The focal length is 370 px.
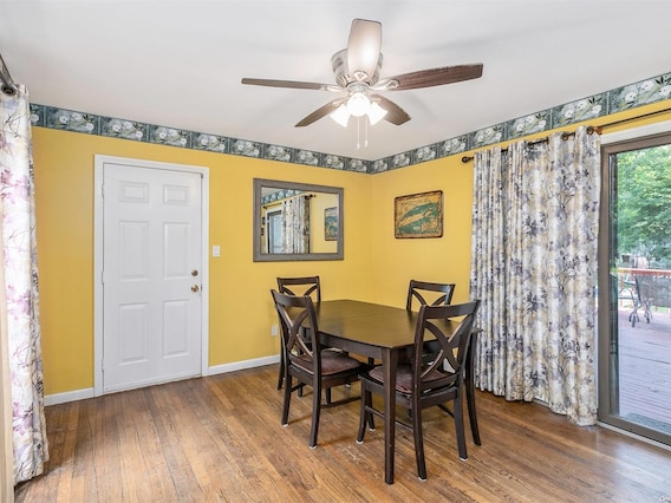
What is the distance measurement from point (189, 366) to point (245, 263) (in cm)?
115

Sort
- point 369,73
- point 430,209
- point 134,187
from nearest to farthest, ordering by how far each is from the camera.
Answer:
point 369,73, point 134,187, point 430,209

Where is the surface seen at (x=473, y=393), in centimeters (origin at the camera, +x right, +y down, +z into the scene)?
(89, 93, 245)

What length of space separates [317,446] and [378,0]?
2.53m

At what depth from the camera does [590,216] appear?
9.09 ft

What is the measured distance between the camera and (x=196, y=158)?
3.61m

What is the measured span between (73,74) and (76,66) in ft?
0.47

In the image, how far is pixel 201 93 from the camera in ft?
8.79

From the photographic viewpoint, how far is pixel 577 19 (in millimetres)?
1865

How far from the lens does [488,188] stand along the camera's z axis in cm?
338

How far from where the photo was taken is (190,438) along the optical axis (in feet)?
8.16

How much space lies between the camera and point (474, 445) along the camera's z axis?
2447mm

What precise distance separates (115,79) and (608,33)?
2950 millimetres

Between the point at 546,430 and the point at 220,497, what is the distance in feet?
7.29

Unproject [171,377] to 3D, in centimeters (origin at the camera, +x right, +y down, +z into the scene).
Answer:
(-158, 121, 352)

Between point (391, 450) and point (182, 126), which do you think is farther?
point (182, 126)

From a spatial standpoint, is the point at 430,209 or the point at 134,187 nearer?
the point at 134,187

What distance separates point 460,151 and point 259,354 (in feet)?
9.75

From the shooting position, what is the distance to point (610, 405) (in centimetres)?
277

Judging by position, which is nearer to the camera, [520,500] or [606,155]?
[520,500]

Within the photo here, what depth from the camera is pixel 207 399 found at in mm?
3122

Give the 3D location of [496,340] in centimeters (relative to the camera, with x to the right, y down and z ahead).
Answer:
(141, 78, 330)

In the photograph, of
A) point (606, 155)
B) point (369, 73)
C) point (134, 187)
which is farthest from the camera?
point (134, 187)
